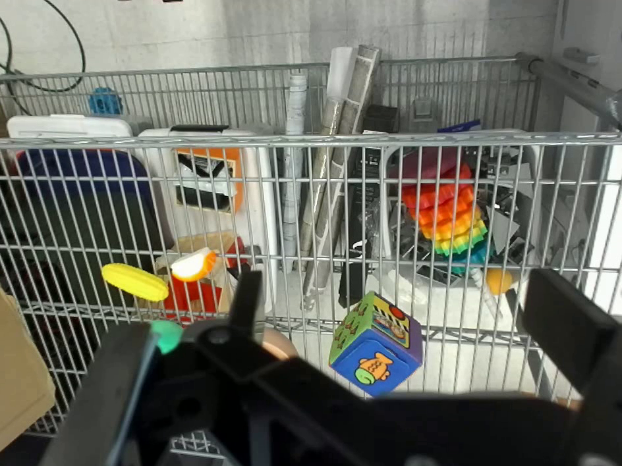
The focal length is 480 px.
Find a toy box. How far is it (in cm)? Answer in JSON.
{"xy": [377, 346], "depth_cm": 51.0}
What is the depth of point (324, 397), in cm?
8.9
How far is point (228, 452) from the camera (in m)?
0.112
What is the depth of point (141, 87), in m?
1.285
